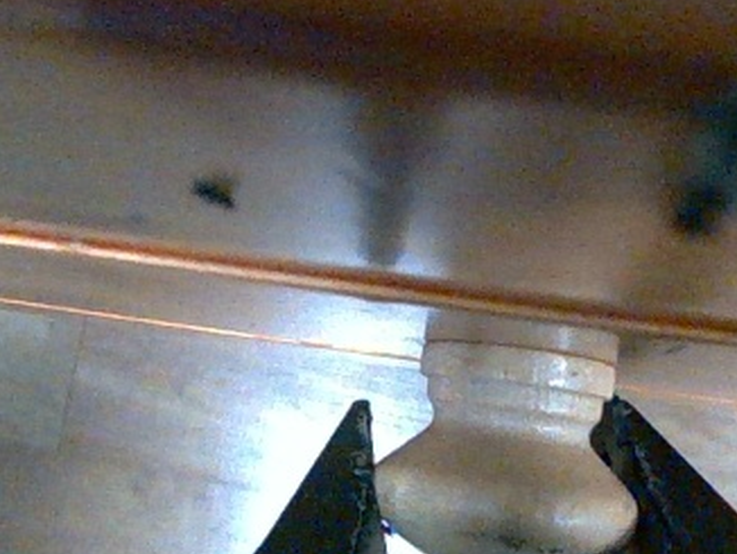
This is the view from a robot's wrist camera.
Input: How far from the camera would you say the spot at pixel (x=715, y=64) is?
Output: 0.048 m
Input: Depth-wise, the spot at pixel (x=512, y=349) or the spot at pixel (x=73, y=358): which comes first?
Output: The spot at pixel (x=512, y=349)
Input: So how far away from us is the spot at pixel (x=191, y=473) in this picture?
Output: 0.429 m
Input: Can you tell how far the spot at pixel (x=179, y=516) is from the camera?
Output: 0.427 m
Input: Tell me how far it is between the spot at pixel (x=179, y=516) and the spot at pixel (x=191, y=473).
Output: 0.020 m
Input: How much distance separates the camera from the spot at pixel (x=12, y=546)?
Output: 0.432 m
